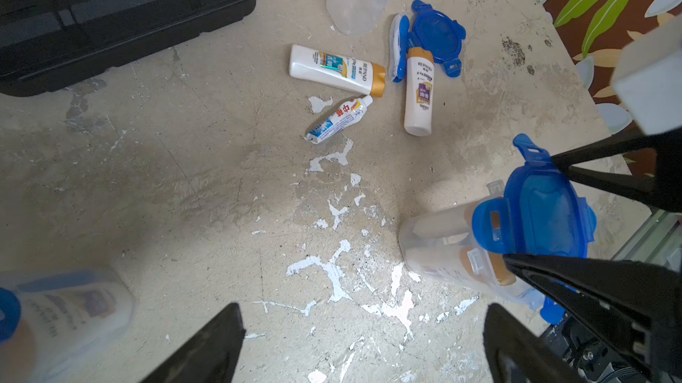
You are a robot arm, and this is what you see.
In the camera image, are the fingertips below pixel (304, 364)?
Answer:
no
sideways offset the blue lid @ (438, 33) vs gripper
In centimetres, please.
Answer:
right by 11.8 centimetres
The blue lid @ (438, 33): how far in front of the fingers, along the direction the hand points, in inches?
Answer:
15.5 inches
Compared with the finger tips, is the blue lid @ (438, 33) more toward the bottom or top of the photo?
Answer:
top
